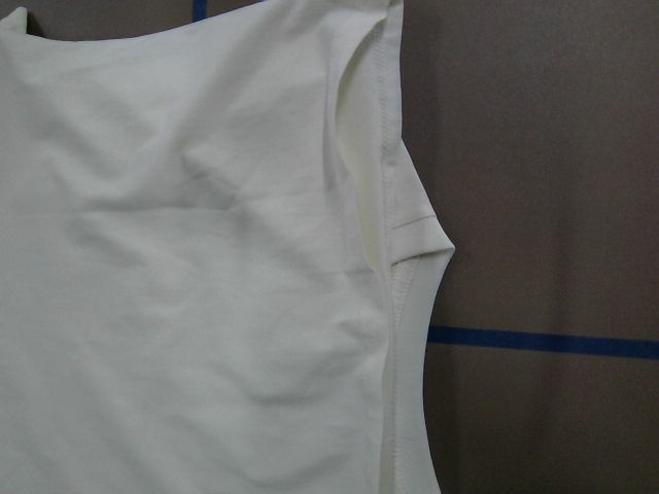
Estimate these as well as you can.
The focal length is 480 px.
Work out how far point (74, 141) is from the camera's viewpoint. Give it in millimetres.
329 millimetres
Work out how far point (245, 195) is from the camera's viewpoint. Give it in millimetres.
296 millimetres
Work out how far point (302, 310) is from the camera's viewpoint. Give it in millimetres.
285 millimetres
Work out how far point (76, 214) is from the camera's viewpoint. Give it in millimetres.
320 millimetres
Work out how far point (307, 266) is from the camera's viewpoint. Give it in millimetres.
286 millimetres
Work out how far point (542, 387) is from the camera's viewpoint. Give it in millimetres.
263 millimetres
